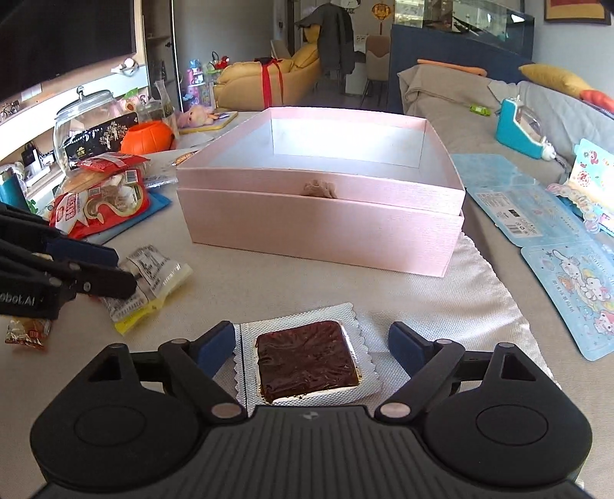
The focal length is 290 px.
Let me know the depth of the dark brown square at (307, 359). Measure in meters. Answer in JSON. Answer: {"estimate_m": 0.14}
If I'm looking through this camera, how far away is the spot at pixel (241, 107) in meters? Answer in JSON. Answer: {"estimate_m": 1.63}
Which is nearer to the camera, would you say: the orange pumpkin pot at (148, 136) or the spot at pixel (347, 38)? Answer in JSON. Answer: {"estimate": "orange pumpkin pot at (148, 136)"}
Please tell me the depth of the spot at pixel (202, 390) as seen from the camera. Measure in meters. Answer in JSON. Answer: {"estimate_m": 0.06}
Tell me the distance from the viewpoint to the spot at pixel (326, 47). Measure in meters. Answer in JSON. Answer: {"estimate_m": 1.42}
